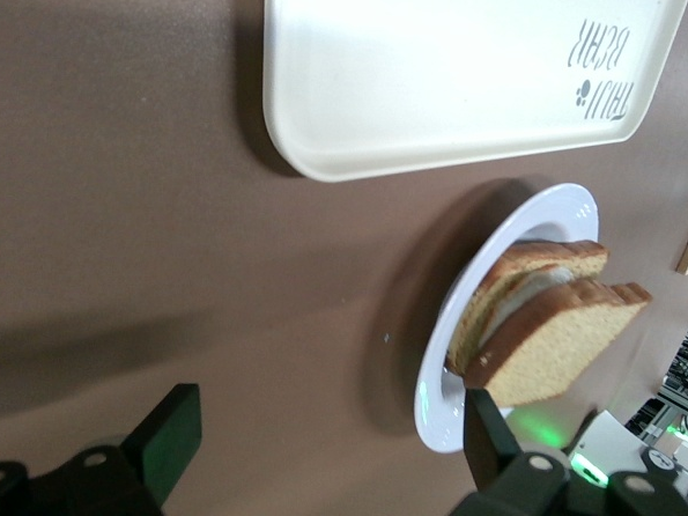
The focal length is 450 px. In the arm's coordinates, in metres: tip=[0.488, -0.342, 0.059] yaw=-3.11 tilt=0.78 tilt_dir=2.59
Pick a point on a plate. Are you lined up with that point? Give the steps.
Plate: at (437, 405)
Going straight down, the gripper lands at: (249, 328)
Gap right in the picture ≈ 0.111 m
Gap up in the picture ≈ -0.109 m
Picture right, in the arm's axes = (cos(yaw), sin(yaw)) = (cos(-3.11), sin(-3.11)) = (-1.000, -0.032)
Picture up, in the arm's axes = (-sin(yaw), cos(yaw)) = (0.032, -1.000)
Move = gap right × picture right + gap up × picture up = 0.111 × (-1.000, -0.032) + (-0.109) × (0.032, -1.000) = (-0.114, 0.105) m
Target = tip + move = (0.488, -0.342) + (-0.114, 0.105) = (0.374, -0.237) m
Distance to move = √((-0.114)² + 0.105²) = 0.155 m
Lined up (within 0.02 m)? 0.155 ≥ 0.02, so no
